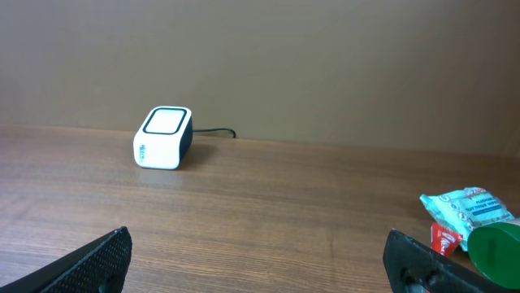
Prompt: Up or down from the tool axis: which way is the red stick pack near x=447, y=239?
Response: down

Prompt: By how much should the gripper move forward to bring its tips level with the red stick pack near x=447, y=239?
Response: 0.178 meters

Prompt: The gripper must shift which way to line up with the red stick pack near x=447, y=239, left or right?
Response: right

